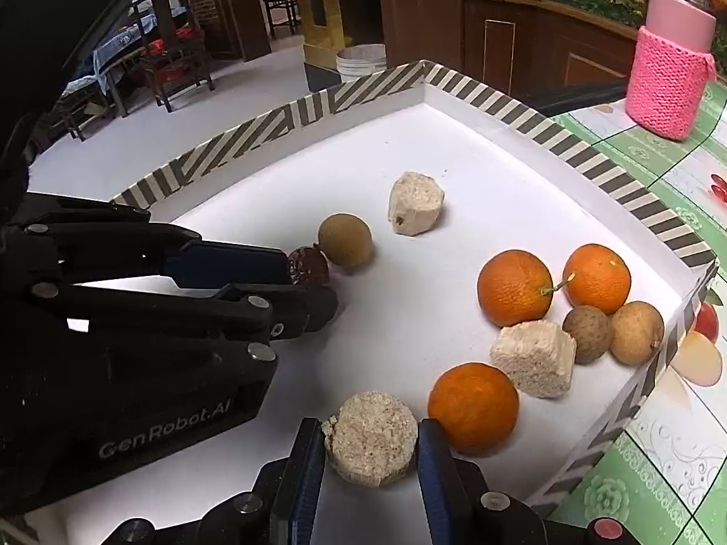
[request] What is the direct line distance between the orange at 473,401 and the white tray at 411,319 in cm?
[reply] 5.2
[request] ok so the white tray at 411,319 and the beige crumbly chunk at 373,435, which one is further away from the camera in this shot
[reply] white tray
[request] Please report the distance between the lens and the orange at 473,401. (in cm)
[reply] 11.6
[request] How much jaw opening does the beige crumbly chunk at 373,435 require in cm?
[reply] 2.9
